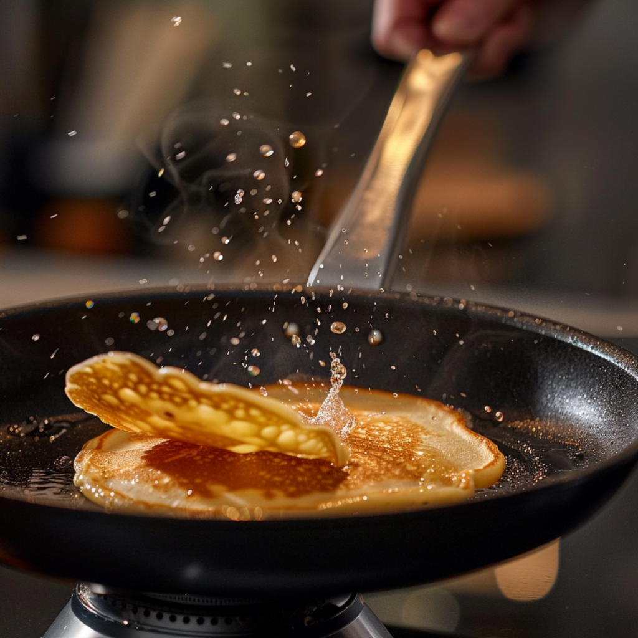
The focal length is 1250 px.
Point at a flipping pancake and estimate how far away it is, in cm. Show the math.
Position in the image: (292, 478)
Opposite edges: (75, 468), (499, 452)
Size in pixels = sqrt((499 - 75)**2 + (468 - 452)**2) = 424 px
Physical size ~ 15.5 cm
Depth = focal length * physical size / size in pixels = 1250 * 15.5 / 424 = 45.7 cm
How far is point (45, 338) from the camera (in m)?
0.56
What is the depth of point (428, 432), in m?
0.52
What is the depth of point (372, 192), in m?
0.60
